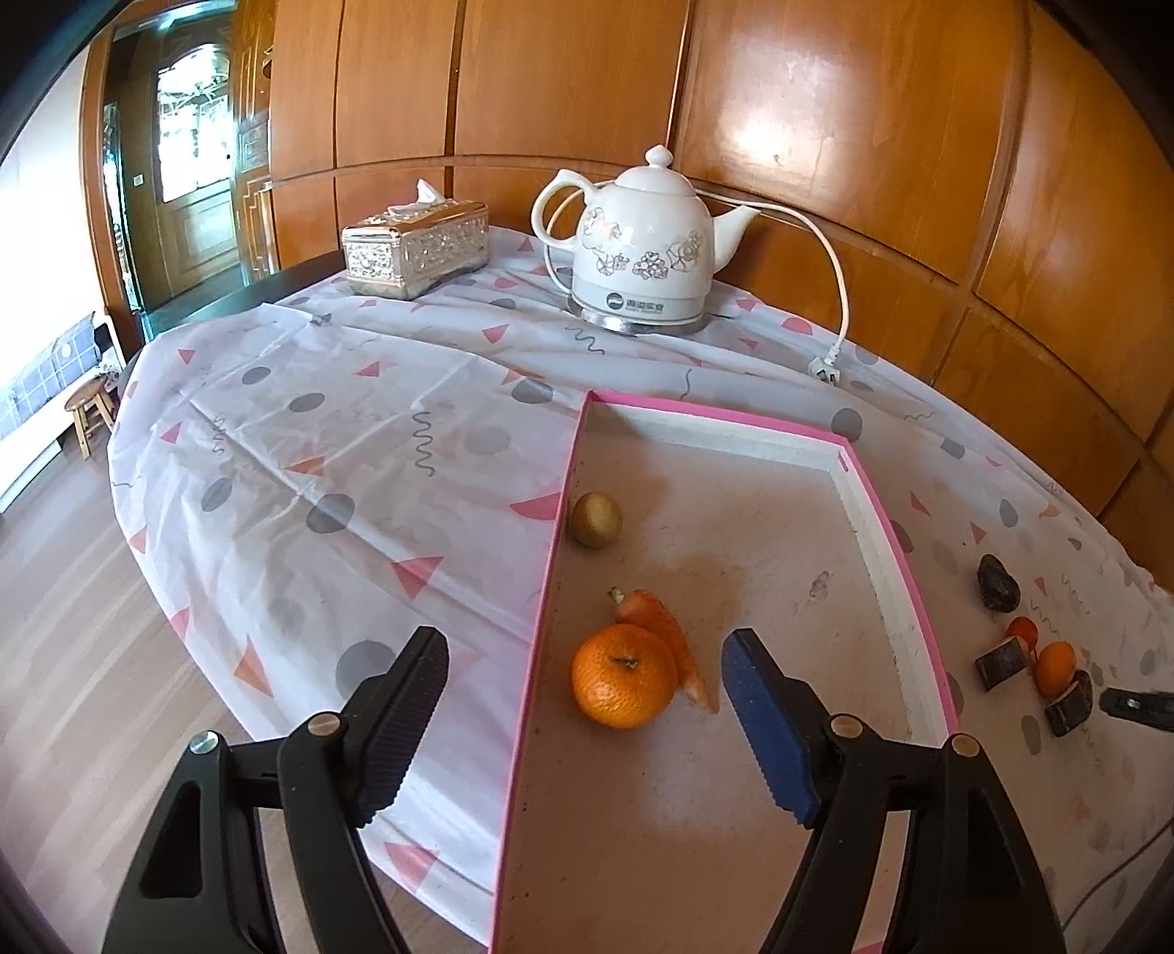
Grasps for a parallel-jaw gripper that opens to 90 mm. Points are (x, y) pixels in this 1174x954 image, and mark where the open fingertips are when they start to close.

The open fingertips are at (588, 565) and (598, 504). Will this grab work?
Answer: Yes

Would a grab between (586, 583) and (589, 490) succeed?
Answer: Yes

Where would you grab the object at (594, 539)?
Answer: [[530, 545], [652, 520]]

